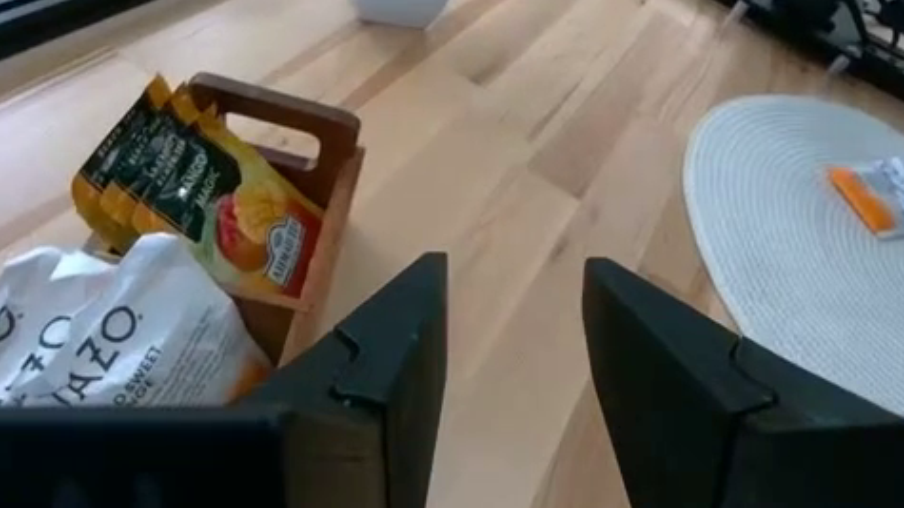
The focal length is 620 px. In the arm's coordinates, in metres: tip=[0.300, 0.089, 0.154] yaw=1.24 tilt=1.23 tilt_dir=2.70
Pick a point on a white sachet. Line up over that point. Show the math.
White sachet: at (71, 335)
Spot straight below the gripper: below the picture
Gap right in the picture ≈ -0.095 m
Gap up in the picture ≈ 0.022 m
Picture right, in the arm's axes = (cos(yaw), sin(yaw)) = (cos(1.24), sin(1.24)) = (0.325, 0.946)
Picture up, in the arm's axes = (-sin(yaw), cos(yaw)) = (-0.946, 0.325)
Move = gap right × picture right + gap up × picture up = -0.095 × (0.325, 0.946) + 0.022 × (-0.946, 0.325) = (-0.052, -0.083) m
Goal = tip + move = (0.300, 0.089) + (-0.052, -0.083) = (0.248, 0.006) m
Length of the move = √((-0.052)² + (-0.083)²) = 0.098 m
Lined up before the move (within 0.02 m)? 0.098 ≥ 0.02, so no
